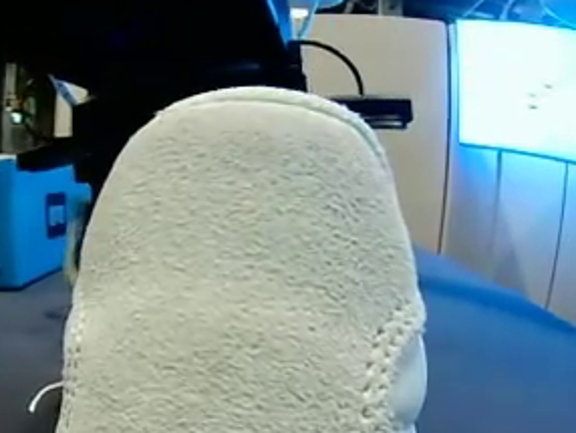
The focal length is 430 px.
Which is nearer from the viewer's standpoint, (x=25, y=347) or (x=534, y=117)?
(x=25, y=347)

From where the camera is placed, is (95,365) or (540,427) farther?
(540,427)

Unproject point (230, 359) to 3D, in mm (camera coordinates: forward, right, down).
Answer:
(60, -8, 21)

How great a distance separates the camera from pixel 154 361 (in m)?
0.06

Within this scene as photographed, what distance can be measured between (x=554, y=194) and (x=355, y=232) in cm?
261.0

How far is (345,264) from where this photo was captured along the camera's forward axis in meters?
0.07

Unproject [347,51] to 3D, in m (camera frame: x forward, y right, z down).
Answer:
(2.226, 0.341, -0.926)

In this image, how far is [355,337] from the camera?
0.06 meters

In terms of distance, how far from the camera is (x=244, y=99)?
7.8cm

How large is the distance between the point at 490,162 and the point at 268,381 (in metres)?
2.26

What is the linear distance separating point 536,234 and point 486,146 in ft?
2.35

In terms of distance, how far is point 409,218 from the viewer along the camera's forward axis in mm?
2206

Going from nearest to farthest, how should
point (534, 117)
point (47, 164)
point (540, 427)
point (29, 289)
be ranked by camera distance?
point (47, 164)
point (540, 427)
point (29, 289)
point (534, 117)

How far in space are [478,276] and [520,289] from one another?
74.85 inches

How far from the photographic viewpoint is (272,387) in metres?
0.06

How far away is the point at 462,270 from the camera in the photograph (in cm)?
70.5

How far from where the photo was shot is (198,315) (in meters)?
0.06

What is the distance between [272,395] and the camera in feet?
0.19

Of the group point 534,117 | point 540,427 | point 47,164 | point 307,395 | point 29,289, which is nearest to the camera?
point 307,395

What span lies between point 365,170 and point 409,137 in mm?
2245

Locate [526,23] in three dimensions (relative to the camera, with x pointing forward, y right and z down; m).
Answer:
(1.689, 1.156, -1.015)

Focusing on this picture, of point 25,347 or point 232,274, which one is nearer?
point 232,274
